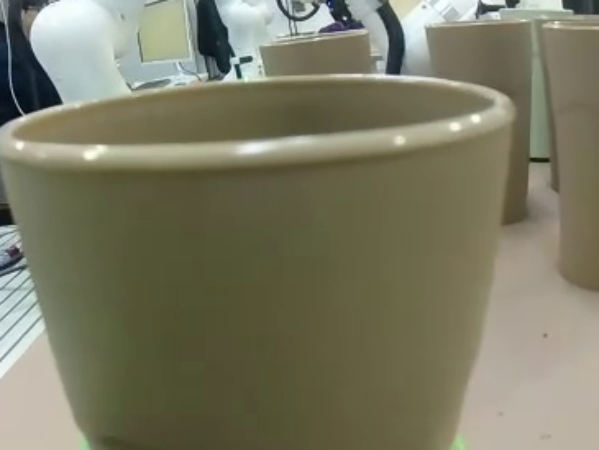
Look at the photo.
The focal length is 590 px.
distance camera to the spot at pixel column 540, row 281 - 36.6 centimeters
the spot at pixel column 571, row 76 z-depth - 30.5 centimeters
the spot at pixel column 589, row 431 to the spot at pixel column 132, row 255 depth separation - 16.9 centimeters
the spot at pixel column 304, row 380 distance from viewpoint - 6.4 centimeters
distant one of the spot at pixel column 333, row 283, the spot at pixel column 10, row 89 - the spot at pixel column 10, row 89
